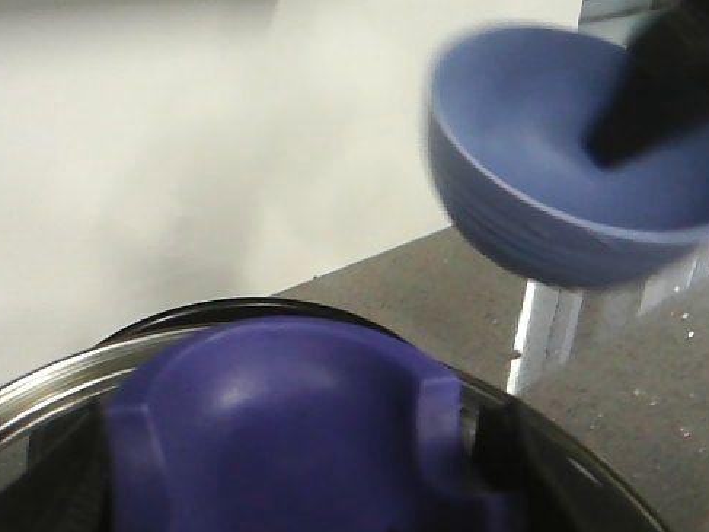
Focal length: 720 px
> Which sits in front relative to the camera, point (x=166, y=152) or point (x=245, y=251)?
point (x=166, y=152)
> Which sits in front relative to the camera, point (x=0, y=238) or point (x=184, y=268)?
point (x=0, y=238)
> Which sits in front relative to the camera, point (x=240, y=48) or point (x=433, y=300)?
point (x=240, y=48)
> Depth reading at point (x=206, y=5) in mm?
Around 486 millimetres.
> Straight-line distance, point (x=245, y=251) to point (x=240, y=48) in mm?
Straight line: 162 millimetres.
